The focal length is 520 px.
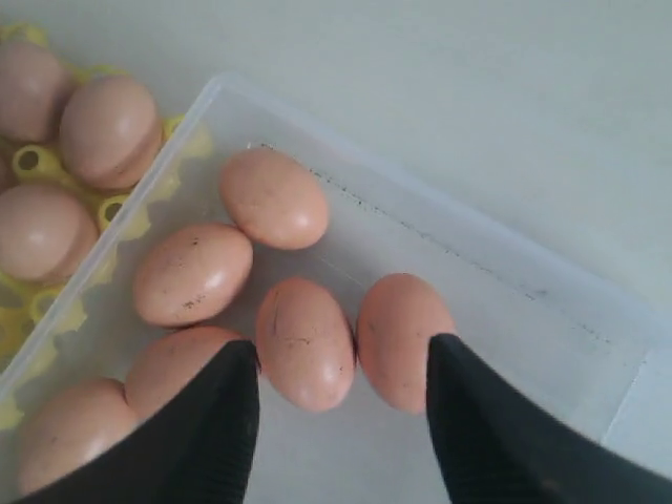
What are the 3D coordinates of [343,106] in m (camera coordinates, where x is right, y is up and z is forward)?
(0.005, 0.068, 0.284)

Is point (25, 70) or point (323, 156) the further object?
point (323, 156)

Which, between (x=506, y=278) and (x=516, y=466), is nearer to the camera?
(x=516, y=466)

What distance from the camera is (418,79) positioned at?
285 mm

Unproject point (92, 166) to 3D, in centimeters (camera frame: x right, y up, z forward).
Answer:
(-10.5, 2.8, 22.7)

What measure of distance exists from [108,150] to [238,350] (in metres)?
0.150

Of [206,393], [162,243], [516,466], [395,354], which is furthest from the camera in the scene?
[162,243]

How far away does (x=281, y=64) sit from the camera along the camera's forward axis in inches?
11.47

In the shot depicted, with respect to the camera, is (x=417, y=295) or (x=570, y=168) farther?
(x=570, y=168)

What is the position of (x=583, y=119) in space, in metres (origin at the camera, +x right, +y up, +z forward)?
(0.131, 0.059, 0.276)

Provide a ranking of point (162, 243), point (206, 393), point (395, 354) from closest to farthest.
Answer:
point (206, 393)
point (395, 354)
point (162, 243)

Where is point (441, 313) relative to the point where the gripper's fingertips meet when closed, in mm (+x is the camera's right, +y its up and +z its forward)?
(44, -1, 99)

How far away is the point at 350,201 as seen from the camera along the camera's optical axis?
0.272m

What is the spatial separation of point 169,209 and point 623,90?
0.813 feet

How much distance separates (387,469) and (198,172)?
176 millimetres

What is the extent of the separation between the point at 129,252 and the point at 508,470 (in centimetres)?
22.0

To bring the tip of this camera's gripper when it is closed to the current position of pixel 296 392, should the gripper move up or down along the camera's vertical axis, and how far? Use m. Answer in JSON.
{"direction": "down", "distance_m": 0.033}

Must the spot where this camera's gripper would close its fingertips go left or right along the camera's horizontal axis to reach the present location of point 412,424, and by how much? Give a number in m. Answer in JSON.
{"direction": "right", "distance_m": 0.036}

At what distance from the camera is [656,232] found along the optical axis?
0.261 m

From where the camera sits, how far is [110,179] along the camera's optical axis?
0.234 metres

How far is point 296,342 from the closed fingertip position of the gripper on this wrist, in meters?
0.099

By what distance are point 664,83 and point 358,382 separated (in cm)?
22.5

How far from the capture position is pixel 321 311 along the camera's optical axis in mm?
223

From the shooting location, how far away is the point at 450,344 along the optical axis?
0.109 metres

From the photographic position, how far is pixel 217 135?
28.0 centimetres

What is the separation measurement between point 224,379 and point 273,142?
20.0cm

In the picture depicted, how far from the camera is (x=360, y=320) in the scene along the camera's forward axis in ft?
0.733
